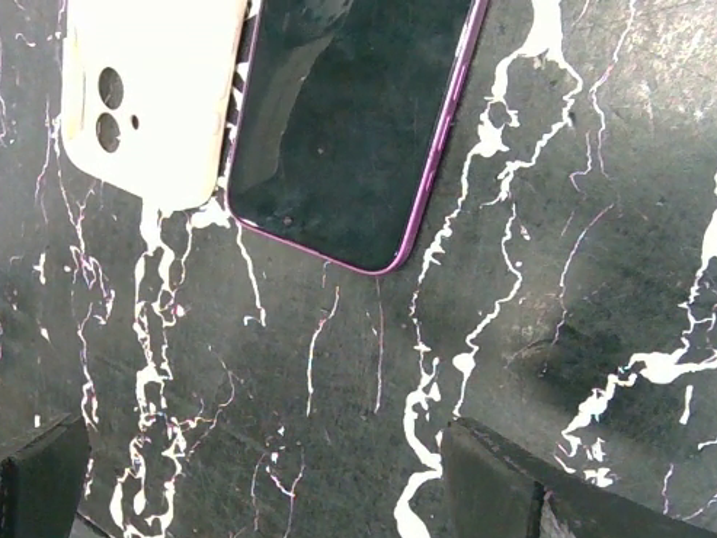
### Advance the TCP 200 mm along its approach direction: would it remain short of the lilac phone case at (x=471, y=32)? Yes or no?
No

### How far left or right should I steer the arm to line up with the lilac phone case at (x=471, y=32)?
Right: 5.9 cm

